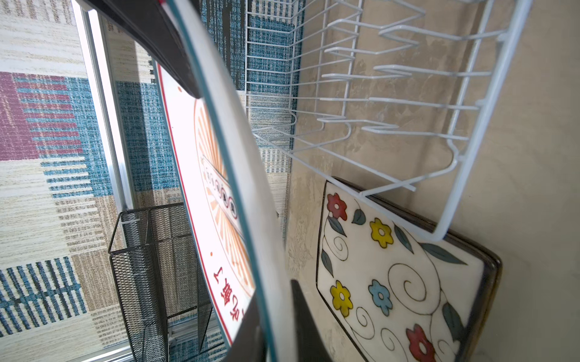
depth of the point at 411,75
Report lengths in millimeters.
236 mm
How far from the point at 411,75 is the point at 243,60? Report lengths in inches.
13.5 in
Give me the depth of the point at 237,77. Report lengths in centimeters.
45.7 cm
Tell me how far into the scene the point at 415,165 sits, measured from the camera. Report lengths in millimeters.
240 mm
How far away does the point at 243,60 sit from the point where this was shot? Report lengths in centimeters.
44.9 cm
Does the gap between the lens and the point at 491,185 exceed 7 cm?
yes
